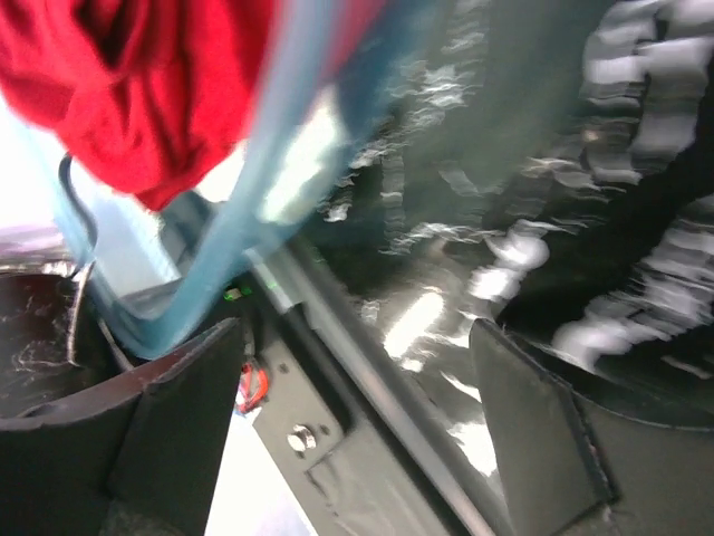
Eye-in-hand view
Would you need to slide right to line up with the red cloth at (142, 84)? (yes/no)
no

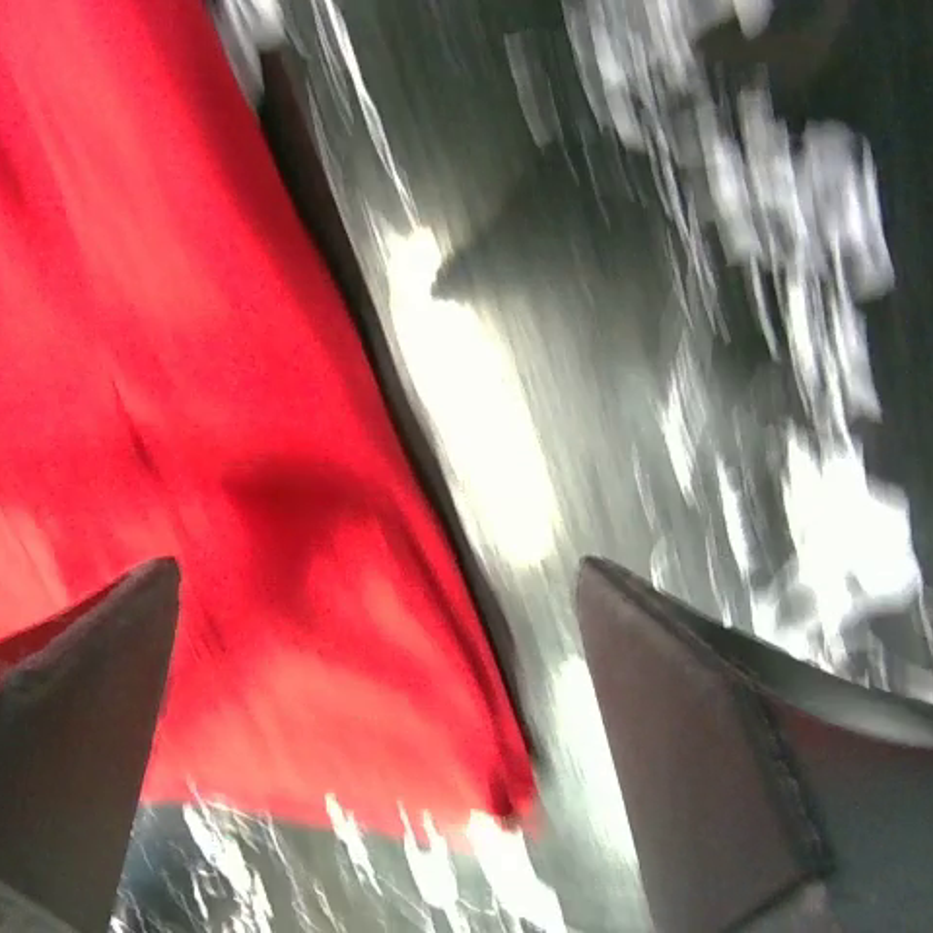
Would you need to slide right to line up with the red cloth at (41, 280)? (yes/no)
no

